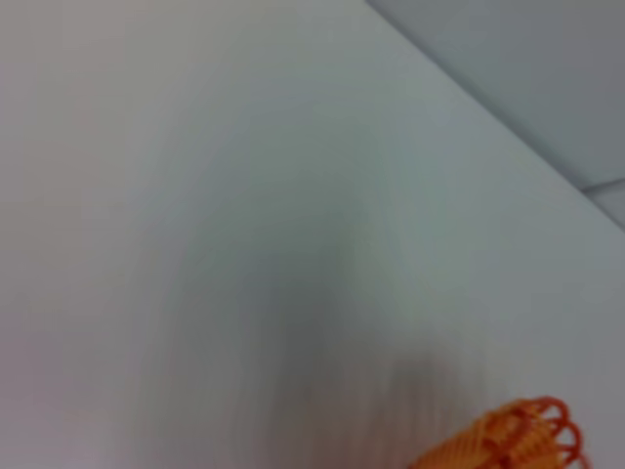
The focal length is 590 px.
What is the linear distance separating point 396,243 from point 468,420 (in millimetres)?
101

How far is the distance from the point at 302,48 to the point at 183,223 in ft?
0.377

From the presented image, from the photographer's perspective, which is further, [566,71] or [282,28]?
[566,71]

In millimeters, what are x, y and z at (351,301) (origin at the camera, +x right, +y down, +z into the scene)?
(21, 29, 270)

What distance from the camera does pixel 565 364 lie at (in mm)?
400

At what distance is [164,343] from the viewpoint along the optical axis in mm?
207

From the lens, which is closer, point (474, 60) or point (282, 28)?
point (282, 28)

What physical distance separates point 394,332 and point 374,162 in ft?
0.282

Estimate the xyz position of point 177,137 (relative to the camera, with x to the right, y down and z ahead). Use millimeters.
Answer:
(-49, -38, 225)

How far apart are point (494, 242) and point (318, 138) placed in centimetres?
15.1

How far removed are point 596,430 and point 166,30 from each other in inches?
14.80

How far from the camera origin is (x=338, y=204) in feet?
0.911

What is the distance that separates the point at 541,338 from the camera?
1.260 feet

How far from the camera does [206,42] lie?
0.245 m

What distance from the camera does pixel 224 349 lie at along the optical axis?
0.220 meters

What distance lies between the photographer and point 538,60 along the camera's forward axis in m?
0.352

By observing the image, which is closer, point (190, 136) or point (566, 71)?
point (190, 136)

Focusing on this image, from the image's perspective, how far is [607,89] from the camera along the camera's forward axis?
0.364 metres

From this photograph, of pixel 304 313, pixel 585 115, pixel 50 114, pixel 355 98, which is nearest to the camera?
pixel 50 114

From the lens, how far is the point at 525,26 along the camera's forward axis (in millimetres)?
331

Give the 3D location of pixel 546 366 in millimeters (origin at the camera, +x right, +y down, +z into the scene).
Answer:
(152, 82, 381)

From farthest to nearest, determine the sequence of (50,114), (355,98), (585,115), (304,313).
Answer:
(585,115), (355,98), (304,313), (50,114)

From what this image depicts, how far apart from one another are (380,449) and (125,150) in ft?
0.549
